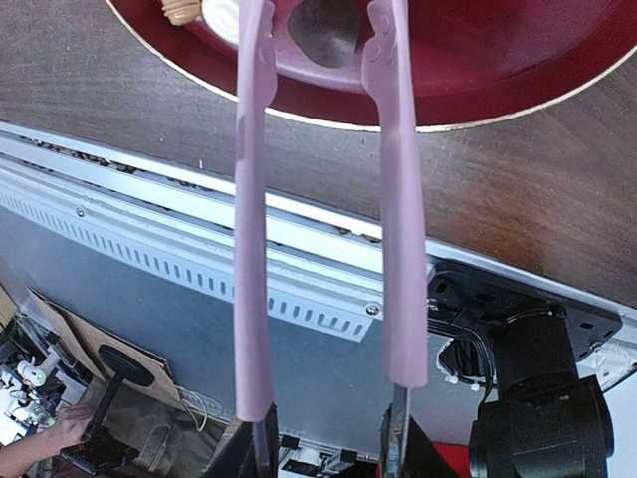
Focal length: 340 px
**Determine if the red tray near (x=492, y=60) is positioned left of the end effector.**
no

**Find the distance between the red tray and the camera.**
131 millimeters

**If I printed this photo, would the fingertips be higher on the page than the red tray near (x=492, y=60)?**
no

